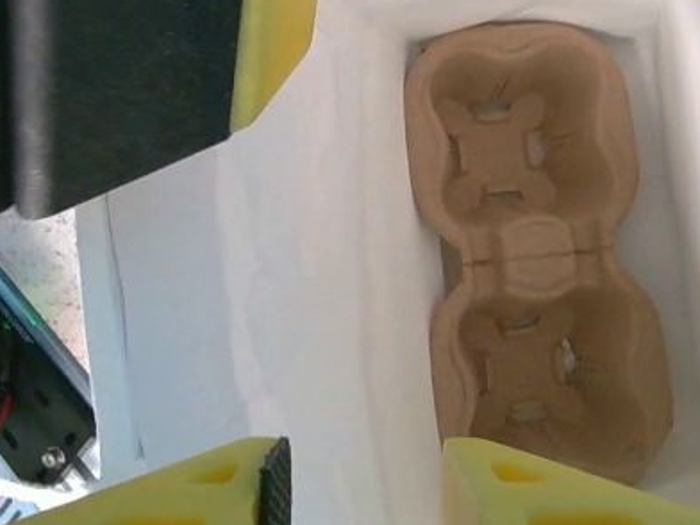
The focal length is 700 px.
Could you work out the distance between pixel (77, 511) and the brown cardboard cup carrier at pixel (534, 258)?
263 mm
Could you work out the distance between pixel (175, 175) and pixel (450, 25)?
191 mm
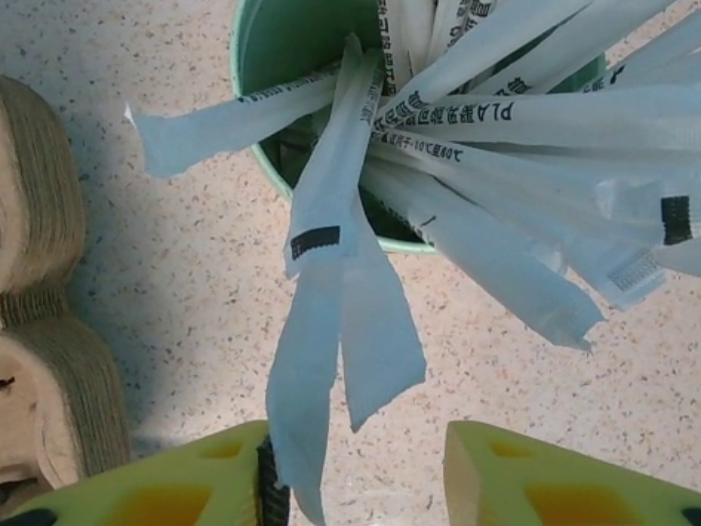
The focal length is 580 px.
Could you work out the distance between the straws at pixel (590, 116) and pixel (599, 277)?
38 mm
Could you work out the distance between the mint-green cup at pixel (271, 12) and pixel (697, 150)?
125 mm
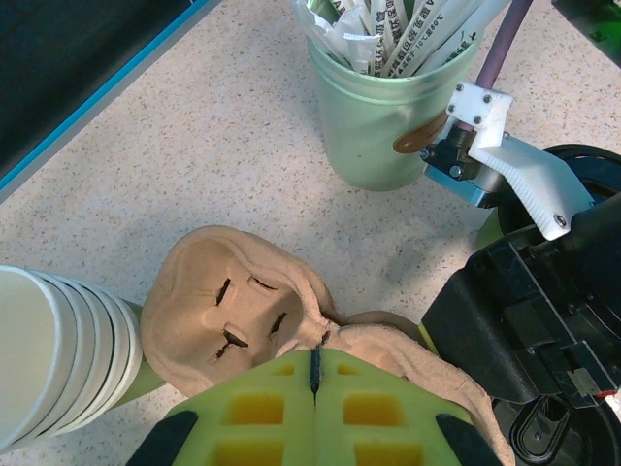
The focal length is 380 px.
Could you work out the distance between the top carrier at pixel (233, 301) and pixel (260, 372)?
207 mm
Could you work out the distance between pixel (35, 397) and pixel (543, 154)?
256 mm
